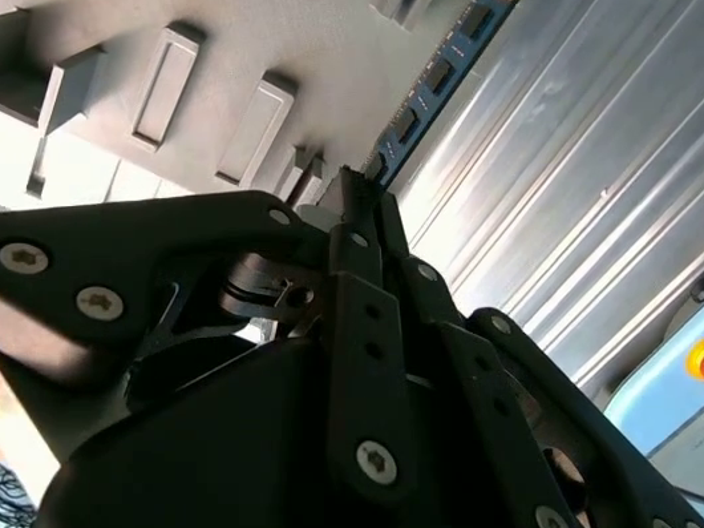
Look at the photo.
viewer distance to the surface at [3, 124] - 0.256 meters.
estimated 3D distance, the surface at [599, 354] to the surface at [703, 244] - 0.092 meters.
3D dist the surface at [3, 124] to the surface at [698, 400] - 0.423 meters.
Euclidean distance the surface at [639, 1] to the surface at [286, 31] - 0.161 meters.
